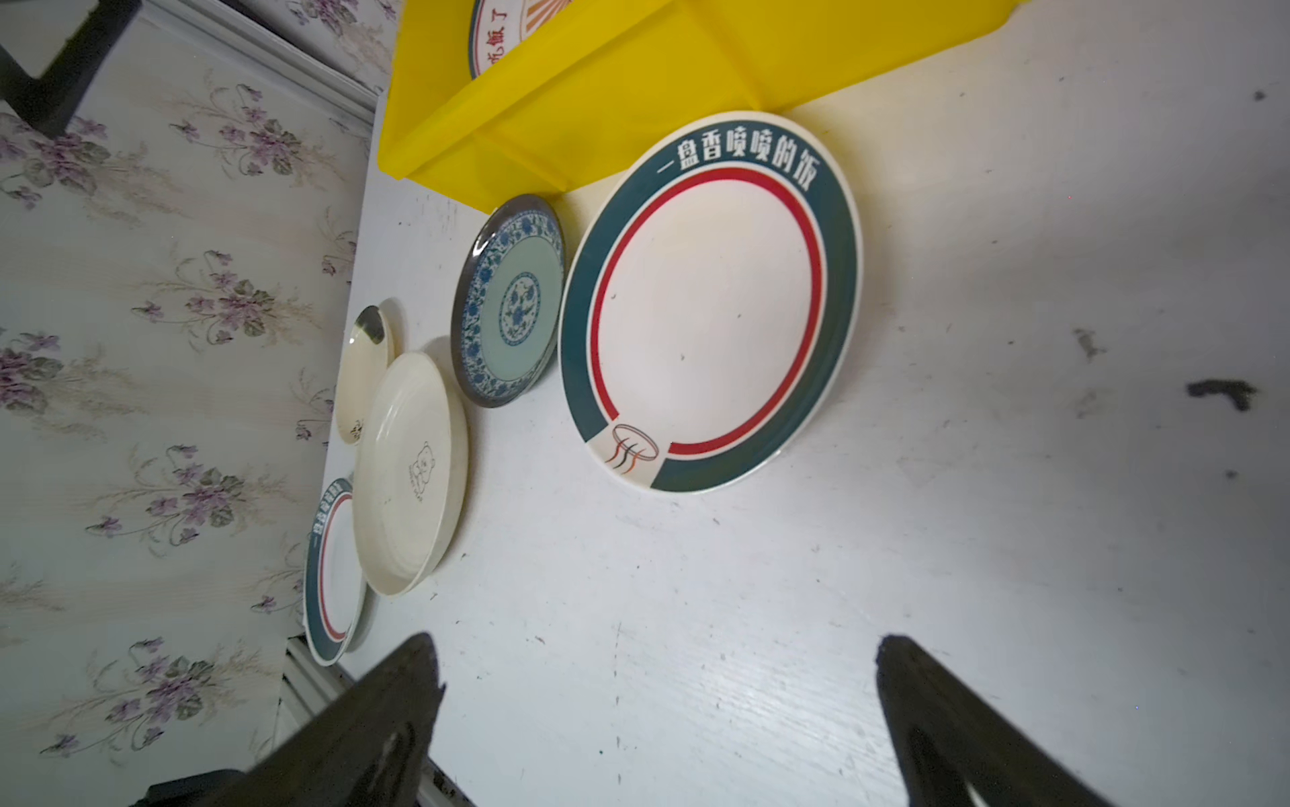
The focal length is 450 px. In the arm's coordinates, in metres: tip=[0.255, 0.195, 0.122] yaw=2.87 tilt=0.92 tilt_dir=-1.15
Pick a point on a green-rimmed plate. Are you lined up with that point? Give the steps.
Green-rimmed plate: pixel (714, 278)
Where the gripper would land if lowered vertically: (833, 580)
Offset right in the picture ≈ -0.046 m
Offset up in the picture ≈ 0.133 m
Picture right, in the arm's axes = (cos(yaw), sin(yaw)) = (cos(2.87), sin(2.87)) = (-0.963, 0.268)
Picture up, in the arm's axes = (-sin(yaw), cos(yaw)) = (-0.268, -0.963)
Move = offset right × picture right + offset up × picture up = -0.046 × (-0.963, 0.268) + 0.133 × (-0.268, -0.963) = (0.009, -0.140) m
New position = tip + move = (0.255, 0.195) + (0.009, -0.140) = (0.264, 0.055) m
Length of the move = √(0.009² + (-0.140)²) = 0.140 m
Lined up (within 0.02 m)? 0.140 ≥ 0.02, so no
